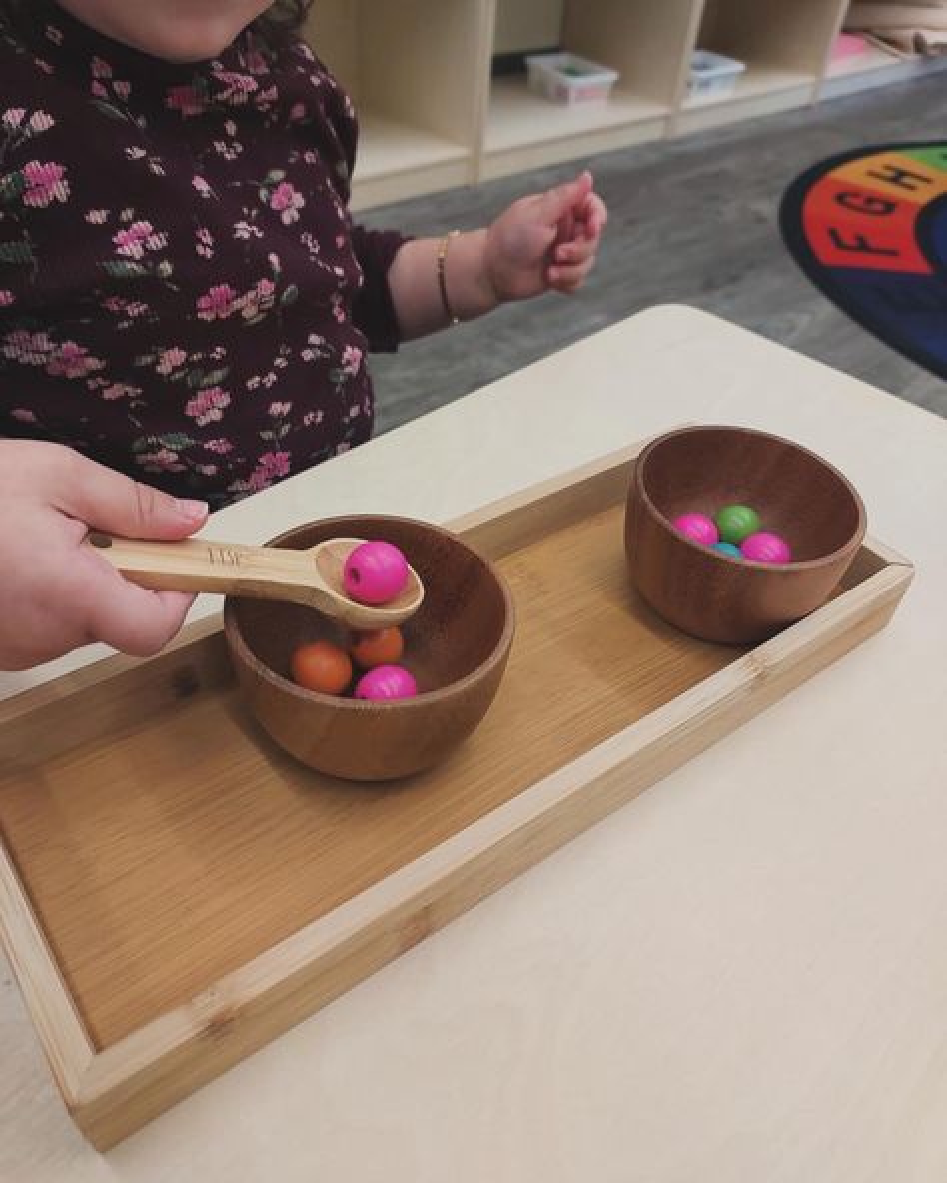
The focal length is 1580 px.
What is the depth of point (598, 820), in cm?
55.8
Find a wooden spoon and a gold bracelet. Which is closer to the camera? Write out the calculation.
Wooden spoon: pixel (260, 576), depth: about 54.6 cm
Gold bracelet: pixel (444, 276), depth: about 80.0 cm
Compare the depths: 54.6 < 80.0
Closer: wooden spoon
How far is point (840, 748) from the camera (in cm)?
58.9
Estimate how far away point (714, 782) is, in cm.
57.3
